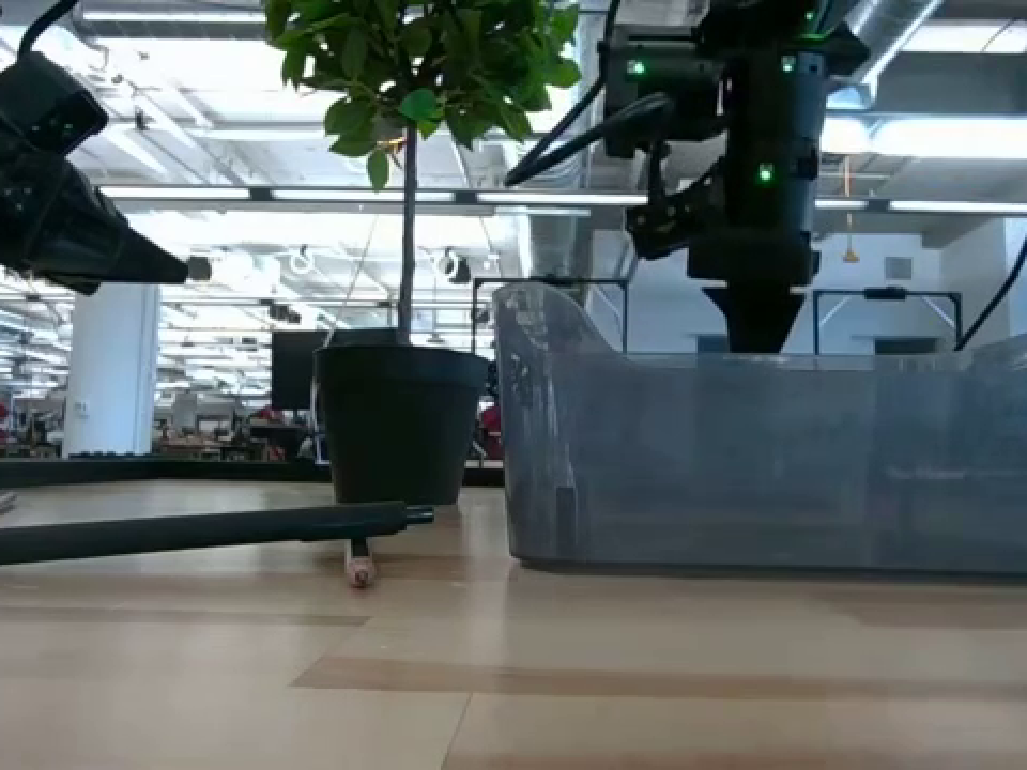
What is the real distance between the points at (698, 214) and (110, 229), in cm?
34.1
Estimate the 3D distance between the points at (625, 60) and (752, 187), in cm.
10.3
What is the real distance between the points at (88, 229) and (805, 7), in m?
0.43
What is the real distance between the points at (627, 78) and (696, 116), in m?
0.05
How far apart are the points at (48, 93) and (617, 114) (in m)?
0.32
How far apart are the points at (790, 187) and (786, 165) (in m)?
0.01
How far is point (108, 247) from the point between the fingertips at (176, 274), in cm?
3.7
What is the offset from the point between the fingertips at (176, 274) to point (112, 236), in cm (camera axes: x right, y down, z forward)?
-2.6, -1.9, -2.0
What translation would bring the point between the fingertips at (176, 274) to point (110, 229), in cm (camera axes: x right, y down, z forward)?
-2.7, -2.2, -2.1
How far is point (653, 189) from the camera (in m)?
0.41
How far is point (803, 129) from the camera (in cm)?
39.8
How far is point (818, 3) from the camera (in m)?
0.40
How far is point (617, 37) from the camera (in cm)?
42.6
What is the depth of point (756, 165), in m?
0.40
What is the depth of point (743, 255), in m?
0.35
